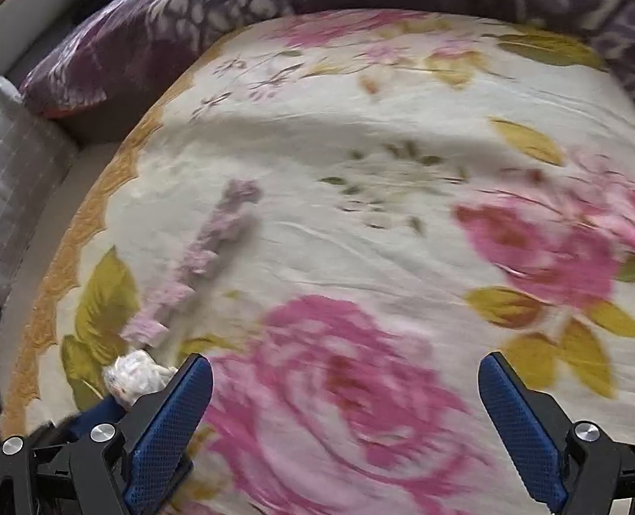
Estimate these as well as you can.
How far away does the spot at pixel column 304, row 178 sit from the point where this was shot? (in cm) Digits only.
23.4
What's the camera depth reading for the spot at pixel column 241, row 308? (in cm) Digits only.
21.0
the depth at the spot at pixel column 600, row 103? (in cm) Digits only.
18.1
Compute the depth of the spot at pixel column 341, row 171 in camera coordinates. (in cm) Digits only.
22.4
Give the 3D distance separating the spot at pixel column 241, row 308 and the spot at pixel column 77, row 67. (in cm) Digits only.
84.1
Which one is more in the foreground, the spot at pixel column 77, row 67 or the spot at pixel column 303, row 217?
spot at pixel column 303, row 217
